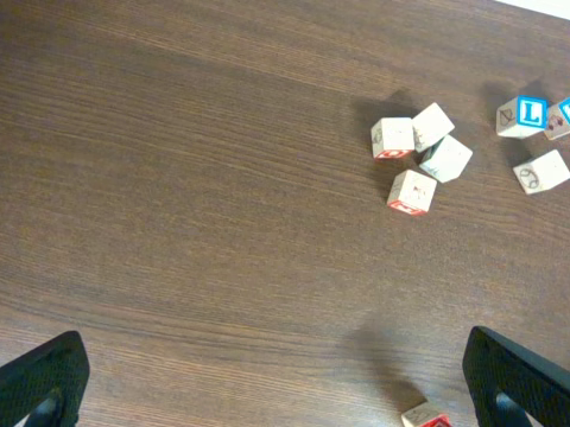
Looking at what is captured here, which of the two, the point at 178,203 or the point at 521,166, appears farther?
the point at 521,166

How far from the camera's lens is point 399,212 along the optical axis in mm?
380

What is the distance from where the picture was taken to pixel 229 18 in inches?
15.23

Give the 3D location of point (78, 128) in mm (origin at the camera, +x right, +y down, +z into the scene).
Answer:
(-191, -79, 353)

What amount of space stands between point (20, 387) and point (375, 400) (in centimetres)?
34.1

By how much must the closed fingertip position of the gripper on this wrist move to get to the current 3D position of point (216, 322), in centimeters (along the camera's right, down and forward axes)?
(-5.9, 6.3, 24.9)

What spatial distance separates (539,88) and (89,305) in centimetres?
50.4

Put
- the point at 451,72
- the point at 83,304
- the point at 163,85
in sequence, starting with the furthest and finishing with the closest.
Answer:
the point at 451,72 → the point at 163,85 → the point at 83,304

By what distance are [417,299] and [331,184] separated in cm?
13.7

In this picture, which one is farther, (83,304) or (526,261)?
(526,261)

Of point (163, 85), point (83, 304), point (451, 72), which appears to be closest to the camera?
point (83, 304)

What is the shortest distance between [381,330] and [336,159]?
168mm

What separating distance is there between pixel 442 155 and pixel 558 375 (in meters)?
0.317

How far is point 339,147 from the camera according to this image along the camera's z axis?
0.381m

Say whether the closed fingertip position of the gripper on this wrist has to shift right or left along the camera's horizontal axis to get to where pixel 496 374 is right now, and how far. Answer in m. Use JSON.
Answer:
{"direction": "right", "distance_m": 0.048}

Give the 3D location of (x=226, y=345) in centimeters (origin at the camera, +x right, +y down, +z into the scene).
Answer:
(-5.3, 11.8, 34.3)

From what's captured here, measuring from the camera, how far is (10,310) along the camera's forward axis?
32.5cm

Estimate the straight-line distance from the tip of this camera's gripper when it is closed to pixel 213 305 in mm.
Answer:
263

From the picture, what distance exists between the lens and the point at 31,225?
1.103 feet

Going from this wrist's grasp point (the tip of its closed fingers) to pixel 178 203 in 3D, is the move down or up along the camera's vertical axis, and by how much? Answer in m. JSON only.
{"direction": "up", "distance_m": 0.043}

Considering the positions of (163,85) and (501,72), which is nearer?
(163,85)

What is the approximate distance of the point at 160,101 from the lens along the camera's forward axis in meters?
0.366

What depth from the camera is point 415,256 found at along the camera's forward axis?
375 mm

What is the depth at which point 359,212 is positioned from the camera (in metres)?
0.375

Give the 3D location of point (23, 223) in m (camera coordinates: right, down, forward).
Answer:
(-0.232, 0.009, 0.336)

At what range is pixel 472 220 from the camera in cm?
38.8

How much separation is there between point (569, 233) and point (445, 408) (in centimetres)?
22.1
